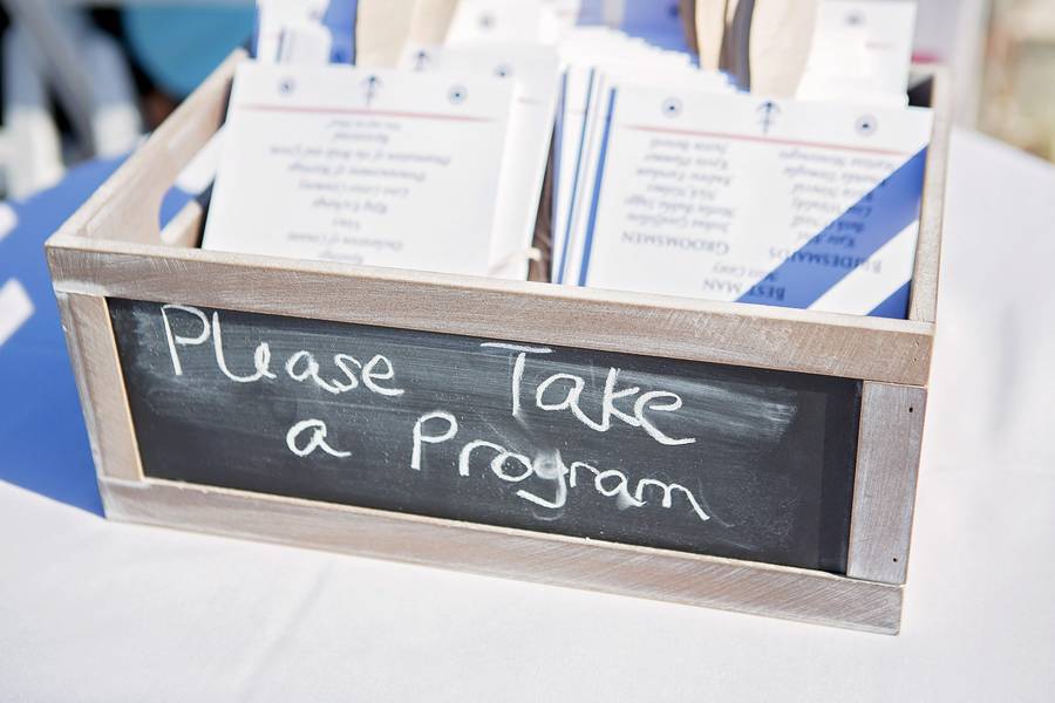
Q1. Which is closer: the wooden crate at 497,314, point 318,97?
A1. The wooden crate at 497,314, it seems.

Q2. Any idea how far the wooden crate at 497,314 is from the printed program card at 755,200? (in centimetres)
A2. roughly 13.4 cm

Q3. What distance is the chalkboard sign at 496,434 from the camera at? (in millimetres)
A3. Its depth is about 577 mm.

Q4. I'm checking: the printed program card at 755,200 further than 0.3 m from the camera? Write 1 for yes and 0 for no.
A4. 1

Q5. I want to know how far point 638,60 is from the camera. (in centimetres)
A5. Close to 68.3 cm.

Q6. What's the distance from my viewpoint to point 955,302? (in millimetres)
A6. About 754 mm.

